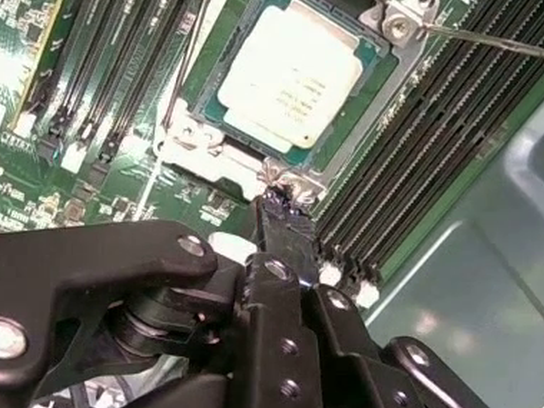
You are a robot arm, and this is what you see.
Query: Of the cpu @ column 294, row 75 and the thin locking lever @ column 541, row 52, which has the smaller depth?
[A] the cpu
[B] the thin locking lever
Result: B
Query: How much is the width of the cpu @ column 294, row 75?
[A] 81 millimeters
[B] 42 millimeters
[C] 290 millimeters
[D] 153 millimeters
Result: B
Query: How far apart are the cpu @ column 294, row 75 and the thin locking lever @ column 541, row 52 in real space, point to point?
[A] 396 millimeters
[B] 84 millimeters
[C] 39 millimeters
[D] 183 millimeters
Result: B
